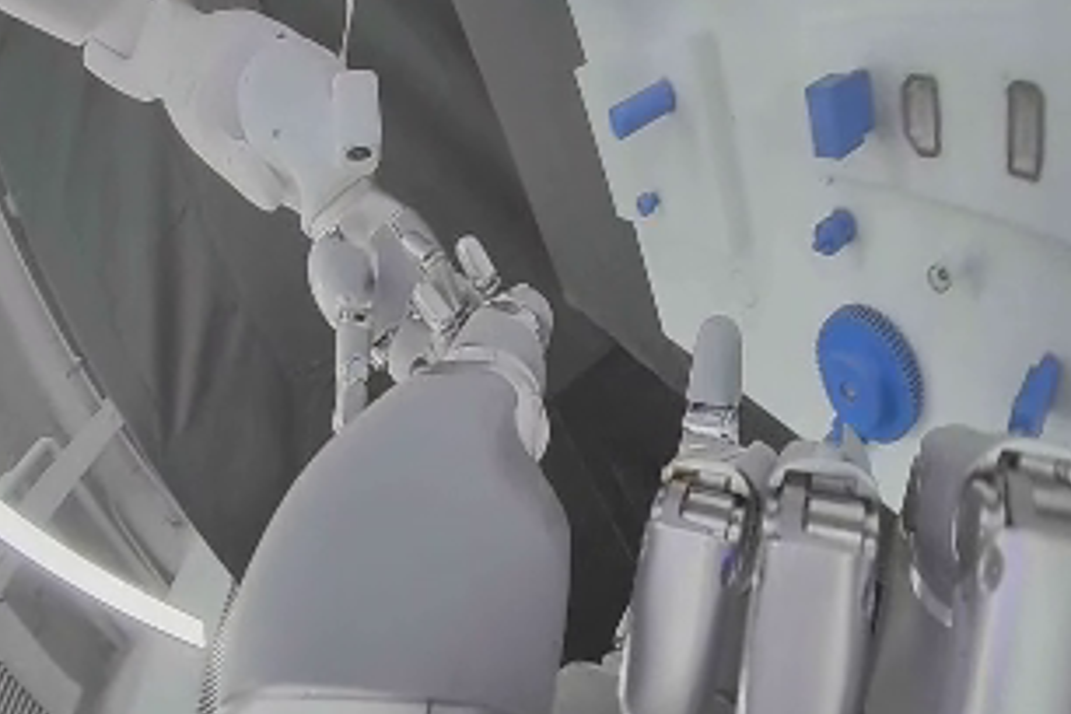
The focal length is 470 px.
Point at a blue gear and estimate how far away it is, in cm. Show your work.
Position in the image: (869, 376)
Edges: (848, 306), (892, 439)
Size in pixels = sqrt((892 - 848)^2 + (439 - 306)^2) = 140 px
True size: about 5.9 cm
Distance = focal length * true size / size in pixels = 470 * 5.9 / 140 = 19.8 cm
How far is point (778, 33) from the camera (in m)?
0.18
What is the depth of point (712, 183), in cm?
26.3
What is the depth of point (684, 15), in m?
0.22
